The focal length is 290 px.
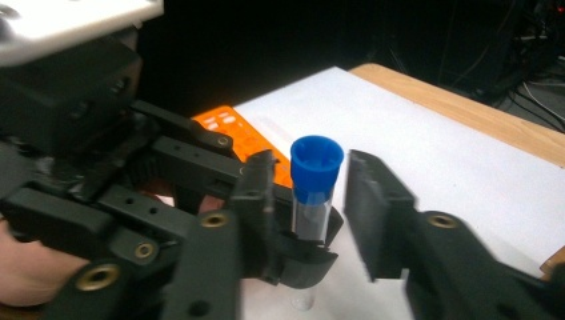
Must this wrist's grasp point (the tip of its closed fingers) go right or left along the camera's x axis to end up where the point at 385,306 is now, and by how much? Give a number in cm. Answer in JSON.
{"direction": "right", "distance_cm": 7.6}

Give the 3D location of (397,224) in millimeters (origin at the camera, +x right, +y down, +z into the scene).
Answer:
(28, 16, 70)

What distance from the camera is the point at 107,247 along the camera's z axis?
0.325 feet

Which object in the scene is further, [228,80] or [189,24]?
[228,80]

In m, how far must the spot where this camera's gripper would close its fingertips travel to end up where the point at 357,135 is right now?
0.32

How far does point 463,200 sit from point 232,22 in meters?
0.97

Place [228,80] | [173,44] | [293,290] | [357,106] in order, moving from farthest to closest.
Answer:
[228,80] → [173,44] → [357,106] → [293,290]

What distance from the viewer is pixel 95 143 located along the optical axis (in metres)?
0.13

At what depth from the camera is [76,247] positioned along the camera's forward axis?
0.11 m

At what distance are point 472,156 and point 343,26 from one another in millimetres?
1246

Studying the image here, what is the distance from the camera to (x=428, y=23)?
134.8 cm

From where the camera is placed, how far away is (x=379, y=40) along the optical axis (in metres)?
1.49

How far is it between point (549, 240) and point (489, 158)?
11.5 cm

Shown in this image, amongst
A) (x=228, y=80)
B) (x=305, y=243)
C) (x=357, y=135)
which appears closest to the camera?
(x=305, y=243)

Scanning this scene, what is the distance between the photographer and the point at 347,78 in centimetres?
55.7

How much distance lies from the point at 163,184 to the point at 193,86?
3.137 ft

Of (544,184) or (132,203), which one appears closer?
(132,203)

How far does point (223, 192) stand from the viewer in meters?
0.14

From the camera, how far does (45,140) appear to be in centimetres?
10.9

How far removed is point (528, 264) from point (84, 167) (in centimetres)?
32.9

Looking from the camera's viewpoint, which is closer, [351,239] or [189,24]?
[351,239]

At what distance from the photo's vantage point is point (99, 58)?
122 mm

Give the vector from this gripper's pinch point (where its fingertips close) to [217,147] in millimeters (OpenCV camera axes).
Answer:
(-42, -13, 38)

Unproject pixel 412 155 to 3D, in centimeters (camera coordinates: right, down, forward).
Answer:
(16.6, -0.5, 36.9)

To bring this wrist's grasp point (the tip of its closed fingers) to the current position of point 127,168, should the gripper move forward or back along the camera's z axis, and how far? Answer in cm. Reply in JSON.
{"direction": "forward", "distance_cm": 1.8}

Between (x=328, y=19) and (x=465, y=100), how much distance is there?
1023 mm

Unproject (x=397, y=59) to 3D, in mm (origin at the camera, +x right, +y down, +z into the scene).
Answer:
(598, -518, 1492)
